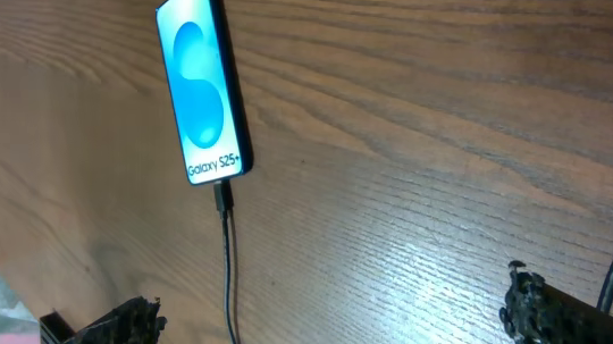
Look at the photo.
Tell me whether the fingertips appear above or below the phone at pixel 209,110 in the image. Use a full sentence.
In the image, the fingertips are below the phone at pixel 209,110.
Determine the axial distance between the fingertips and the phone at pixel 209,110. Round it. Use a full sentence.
Looking down the gripper's axis, the fingertips are behind the phone at pixel 209,110 by 21 cm.
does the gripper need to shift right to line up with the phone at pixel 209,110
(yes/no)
No.
